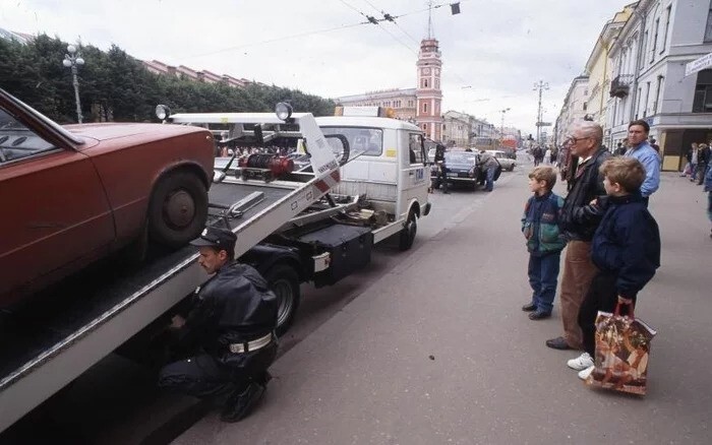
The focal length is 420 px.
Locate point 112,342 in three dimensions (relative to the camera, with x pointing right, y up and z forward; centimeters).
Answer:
(-144, -71, 247)

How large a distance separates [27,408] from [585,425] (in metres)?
3.25

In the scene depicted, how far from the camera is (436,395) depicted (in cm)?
312

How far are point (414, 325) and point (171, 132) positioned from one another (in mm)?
2907

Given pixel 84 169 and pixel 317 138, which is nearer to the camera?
pixel 84 169

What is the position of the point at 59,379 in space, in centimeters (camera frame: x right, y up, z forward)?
(-156, -83, 221)

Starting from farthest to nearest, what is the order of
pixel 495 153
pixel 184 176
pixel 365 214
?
pixel 495 153, pixel 365 214, pixel 184 176

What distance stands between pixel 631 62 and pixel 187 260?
42792 millimetres

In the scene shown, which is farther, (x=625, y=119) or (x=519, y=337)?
(x=625, y=119)

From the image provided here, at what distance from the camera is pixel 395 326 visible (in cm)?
432

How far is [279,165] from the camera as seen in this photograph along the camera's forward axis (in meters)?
4.55

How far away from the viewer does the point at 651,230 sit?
9.34 feet

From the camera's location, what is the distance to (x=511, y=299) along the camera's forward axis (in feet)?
16.7

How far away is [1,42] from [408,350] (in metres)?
27.7

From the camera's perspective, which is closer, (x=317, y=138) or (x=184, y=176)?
(x=184, y=176)

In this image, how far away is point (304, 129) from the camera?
164 inches

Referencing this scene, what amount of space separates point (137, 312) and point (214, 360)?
0.58 meters

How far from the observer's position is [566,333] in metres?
3.83

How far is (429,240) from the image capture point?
8.45m

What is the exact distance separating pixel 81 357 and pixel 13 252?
2.18 feet

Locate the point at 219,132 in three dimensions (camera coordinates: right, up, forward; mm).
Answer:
(-1682, 1107, 5152)

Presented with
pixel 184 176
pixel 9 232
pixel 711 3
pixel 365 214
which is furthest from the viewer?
pixel 711 3

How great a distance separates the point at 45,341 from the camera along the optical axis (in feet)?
7.44
